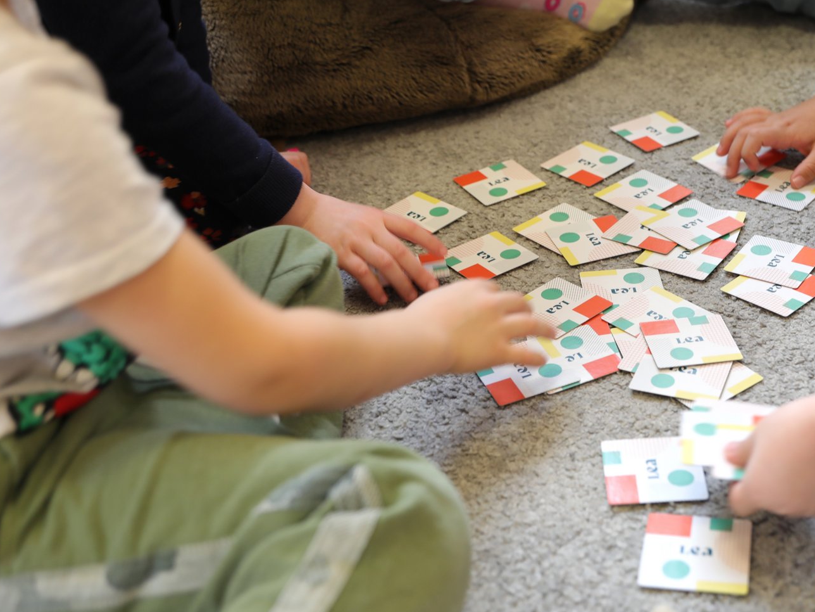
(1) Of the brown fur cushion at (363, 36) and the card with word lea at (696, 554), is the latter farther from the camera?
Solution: no
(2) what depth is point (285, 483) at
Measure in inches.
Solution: approximately 26.5 in
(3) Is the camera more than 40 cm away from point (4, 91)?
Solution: yes
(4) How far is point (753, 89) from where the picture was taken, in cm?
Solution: approximately 120.1 cm
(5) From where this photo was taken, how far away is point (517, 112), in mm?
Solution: approximately 1195 mm
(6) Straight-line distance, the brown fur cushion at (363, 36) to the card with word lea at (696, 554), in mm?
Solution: approximately 626 mm
